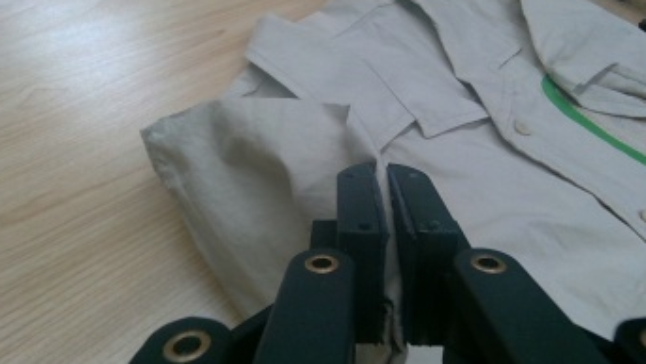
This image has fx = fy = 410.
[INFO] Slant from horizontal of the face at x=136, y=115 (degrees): 0
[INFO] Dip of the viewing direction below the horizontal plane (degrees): 52
